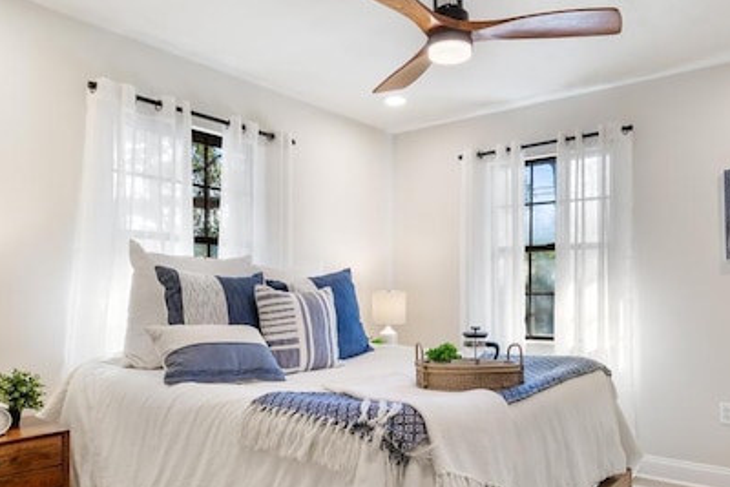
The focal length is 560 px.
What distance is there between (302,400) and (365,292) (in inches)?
116

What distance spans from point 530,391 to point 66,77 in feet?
8.79

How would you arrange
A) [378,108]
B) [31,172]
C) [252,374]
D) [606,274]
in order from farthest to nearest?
[378,108] > [606,274] > [31,172] > [252,374]

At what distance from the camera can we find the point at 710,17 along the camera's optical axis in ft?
9.17

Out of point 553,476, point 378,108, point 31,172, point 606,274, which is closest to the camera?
point 553,476

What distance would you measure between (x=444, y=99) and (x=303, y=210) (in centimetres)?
129

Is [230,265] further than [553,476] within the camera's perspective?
Yes

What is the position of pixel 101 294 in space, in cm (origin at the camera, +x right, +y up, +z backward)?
(-131, -27, -293)

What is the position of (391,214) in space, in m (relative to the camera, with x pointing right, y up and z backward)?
(0.24, 0.24, -4.88)

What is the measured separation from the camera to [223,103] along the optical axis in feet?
12.2

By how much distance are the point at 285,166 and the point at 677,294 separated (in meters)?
2.68

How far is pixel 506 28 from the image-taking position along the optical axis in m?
2.31

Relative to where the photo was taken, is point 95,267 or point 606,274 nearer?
point 95,267

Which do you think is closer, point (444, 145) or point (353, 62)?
point (353, 62)

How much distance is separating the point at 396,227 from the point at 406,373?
2574mm

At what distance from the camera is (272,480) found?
1646 mm

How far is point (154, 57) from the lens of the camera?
134 inches

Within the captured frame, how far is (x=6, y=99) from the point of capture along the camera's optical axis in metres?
2.80

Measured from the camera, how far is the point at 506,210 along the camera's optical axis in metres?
4.10

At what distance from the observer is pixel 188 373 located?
7.20ft

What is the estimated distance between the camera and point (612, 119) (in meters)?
3.70

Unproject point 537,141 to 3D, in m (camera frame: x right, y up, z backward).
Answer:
(1.25, 0.73, -4.02)

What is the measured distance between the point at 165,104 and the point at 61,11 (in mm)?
596
